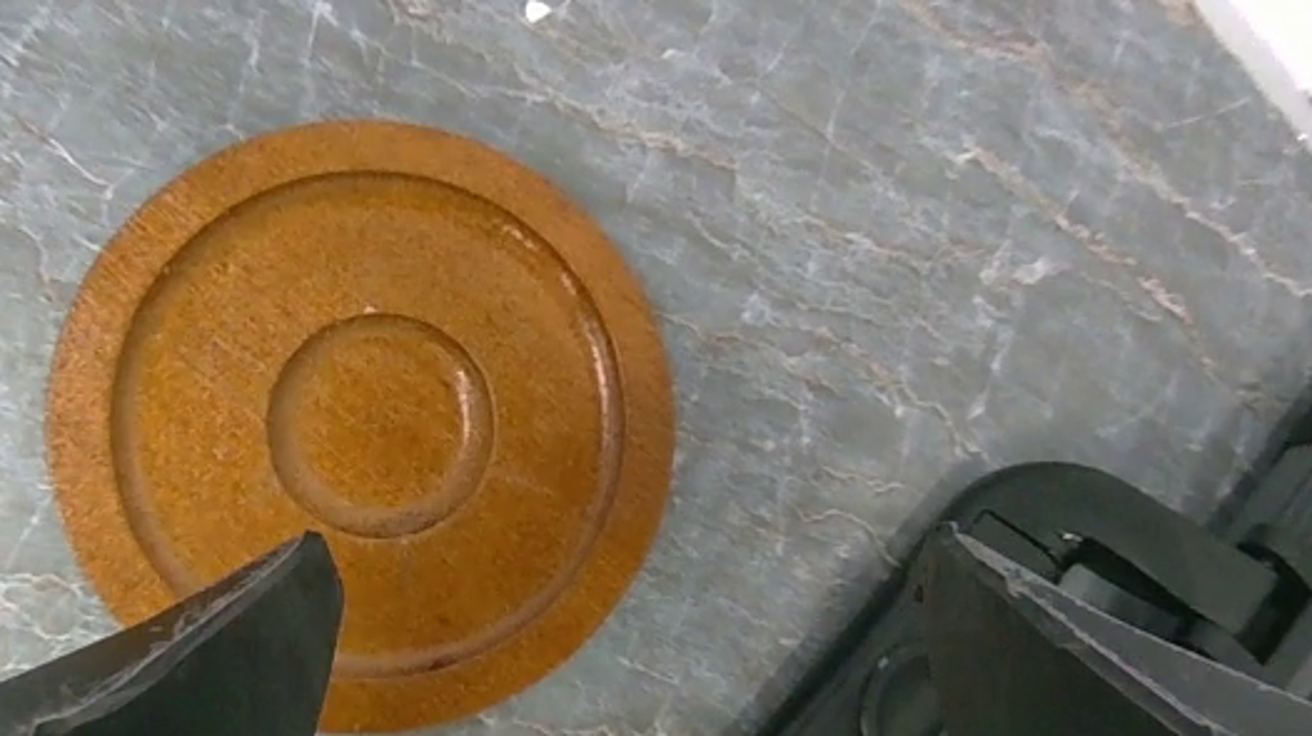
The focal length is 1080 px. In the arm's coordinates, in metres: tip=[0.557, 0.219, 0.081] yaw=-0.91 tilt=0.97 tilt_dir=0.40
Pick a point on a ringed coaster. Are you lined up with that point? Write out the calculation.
Ringed coaster: at (360, 358)
Spot straight below the gripper: (520, 537)
Gap right in the picture ≈ -0.030 m
Gap up in the picture ≈ 0.033 m
Picture right, in the arm's axes = (cos(yaw), sin(yaw)) = (cos(-0.91), sin(-0.91)) = (0.614, -0.790)
Picture up, in the arm's axes = (-sin(yaw), cos(yaw)) = (0.790, 0.614)
Move = gap right × picture right + gap up × picture up = -0.030 × (0.614, -0.790) + 0.033 × (0.790, 0.614) = (0.008, 0.044) m
Goal = tip + move = (0.557, 0.219) + (0.008, 0.044) = (0.565, 0.263) m
Distance to move = √(0.008² + 0.044²) = 0.045 m
Lined up (within 0.02 m)? 0.045 ≥ 0.02, so no
